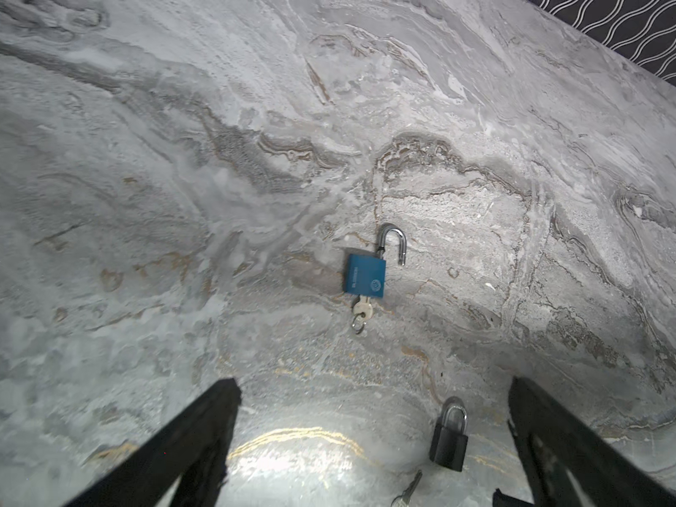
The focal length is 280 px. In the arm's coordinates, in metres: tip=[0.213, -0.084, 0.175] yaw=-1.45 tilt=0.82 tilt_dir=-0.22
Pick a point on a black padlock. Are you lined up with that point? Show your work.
Black padlock: pixel (448, 446)
Where the gripper would land if lowered straight down: (308, 357)
Gap right in the picture ~ 0.129 m
Gap up in the picture ~ -0.076 m
Picture right, in the arm's axes = (cos(yaw), sin(yaw)) = (cos(-1.45), sin(-1.45)) = (0.121, -0.993)
Picture up, in the arm's axes = (-sin(yaw), cos(yaw)) = (0.993, 0.121)
Move = gap right * picture right + gap up * picture up = 0.129 * (0.121, -0.993) + (-0.076) * (0.993, 0.121) = (-0.060, -0.137) m
New position = tip + move = (0.213, -0.084) + (-0.060, -0.137) = (0.153, -0.221) m
Length of the move = sqrt((-0.060)**2 + (-0.137)**2) = 0.150 m
Lined up (within 0.02 m)? 0.150 >= 0.02, so no
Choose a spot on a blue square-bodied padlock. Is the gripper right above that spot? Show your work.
Blue square-bodied padlock: pixel (366, 268)
Where the gripper would land if lowered straight down: (308, 357)
Gap right in the picture ~ 0.048 m
Gap up in the picture ~ 0.072 m
Picture right, in the arm's axes = (cos(yaw), sin(yaw)) = (cos(-1.45), sin(-1.45)) = (0.121, -0.993)
Picture up, in the arm's axes = (-sin(yaw), cos(yaw)) = (0.993, 0.121)
Move = gap right * picture right + gap up * picture up = 0.048 * (0.121, -0.993) + 0.072 * (0.993, 0.121) = (0.077, -0.039) m
New position = tip + move = (0.213, -0.084) + (0.077, -0.039) = (0.290, -0.123) m
Length of the move = sqrt(0.077**2 + (-0.039)**2) = 0.086 m
Lined up (within 0.02 m)? 0.086 >= 0.02, so no
